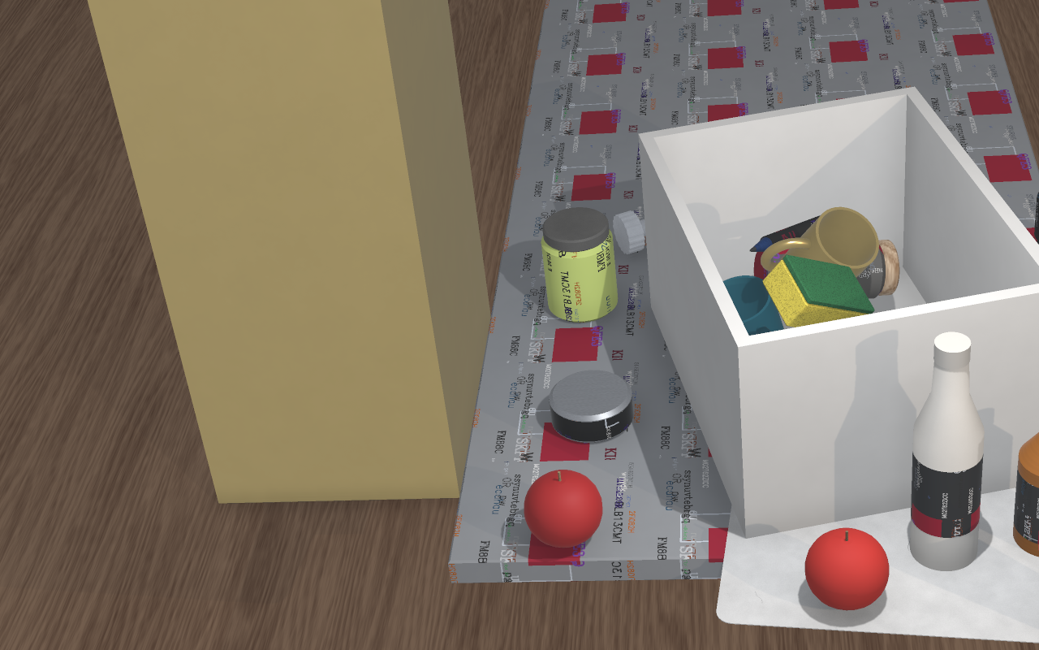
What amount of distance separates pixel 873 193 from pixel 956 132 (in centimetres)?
35.9

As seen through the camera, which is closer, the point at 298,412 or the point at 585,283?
the point at 585,283

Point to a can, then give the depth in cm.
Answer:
(591, 406), 178.3 cm

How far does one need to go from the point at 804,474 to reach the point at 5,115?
3257 millimetres

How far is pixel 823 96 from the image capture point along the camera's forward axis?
234.1 centimetres

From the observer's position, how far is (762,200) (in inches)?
75.10

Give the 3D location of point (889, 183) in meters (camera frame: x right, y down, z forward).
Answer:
(0.401, -0.154, 1.922)

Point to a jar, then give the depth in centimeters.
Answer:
(579, 265), 191.8 centimeters

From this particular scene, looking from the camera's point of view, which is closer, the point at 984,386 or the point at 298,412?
the point at 984,386

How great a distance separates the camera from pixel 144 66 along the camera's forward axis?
2.585 metres

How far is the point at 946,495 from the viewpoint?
1.537 metres

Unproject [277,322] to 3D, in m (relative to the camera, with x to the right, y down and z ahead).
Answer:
(-0.388, -0.003, 2.832)

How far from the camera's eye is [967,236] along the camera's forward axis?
175.2 centimetres

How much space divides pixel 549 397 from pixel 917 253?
0.445 metres

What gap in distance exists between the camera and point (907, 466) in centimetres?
163.2

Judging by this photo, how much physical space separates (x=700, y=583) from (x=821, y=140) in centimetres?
108.9

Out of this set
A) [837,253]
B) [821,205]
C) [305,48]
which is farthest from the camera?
[305,48]

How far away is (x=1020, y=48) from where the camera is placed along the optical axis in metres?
4.148

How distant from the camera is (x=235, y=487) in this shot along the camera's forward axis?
304.0 cm
